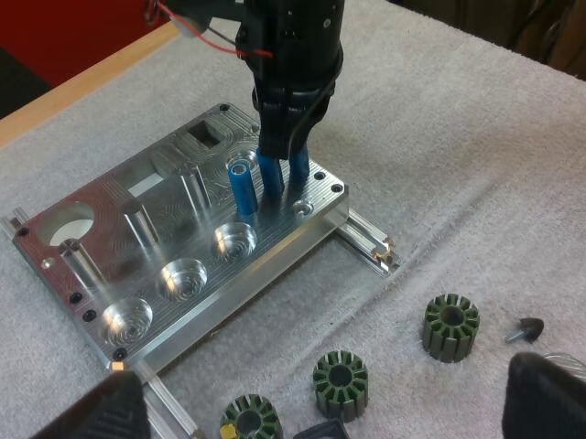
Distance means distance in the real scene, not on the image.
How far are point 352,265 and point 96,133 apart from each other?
1.130 ft

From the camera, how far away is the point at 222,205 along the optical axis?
1.580 ft

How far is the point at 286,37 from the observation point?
0.343 metres

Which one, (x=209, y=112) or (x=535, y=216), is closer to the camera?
(x=535, y=216)

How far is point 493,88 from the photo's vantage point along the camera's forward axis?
2.060 ft

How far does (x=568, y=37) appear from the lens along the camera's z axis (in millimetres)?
1231

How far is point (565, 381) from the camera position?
0.082m

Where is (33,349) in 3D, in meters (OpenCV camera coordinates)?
(-0.228, 0.101, 0.473)

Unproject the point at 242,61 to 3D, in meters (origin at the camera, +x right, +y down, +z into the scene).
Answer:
(-0.078, -0.211, 0.701)

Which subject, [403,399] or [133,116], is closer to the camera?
[403,399]

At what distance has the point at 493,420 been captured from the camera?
15.98 inches

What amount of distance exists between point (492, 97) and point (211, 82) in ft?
1.076

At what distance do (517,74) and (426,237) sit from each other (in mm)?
260

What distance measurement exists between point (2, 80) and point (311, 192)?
73.5 cm

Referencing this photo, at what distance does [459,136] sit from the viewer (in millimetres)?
587

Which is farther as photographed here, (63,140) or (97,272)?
(63,140)

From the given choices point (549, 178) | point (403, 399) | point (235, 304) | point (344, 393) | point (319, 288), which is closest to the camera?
point (344, 393)

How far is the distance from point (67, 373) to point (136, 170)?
0.619 ft

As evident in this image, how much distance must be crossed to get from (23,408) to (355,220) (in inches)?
12.27

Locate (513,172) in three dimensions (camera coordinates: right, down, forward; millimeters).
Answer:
(205, -56, 549)

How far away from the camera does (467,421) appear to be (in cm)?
40.7

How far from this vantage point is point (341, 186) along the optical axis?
483mm

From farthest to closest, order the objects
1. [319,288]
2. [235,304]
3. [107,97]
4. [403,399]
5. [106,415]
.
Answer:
[107,97], [319,288], [235,304], [403,399], [106,415]
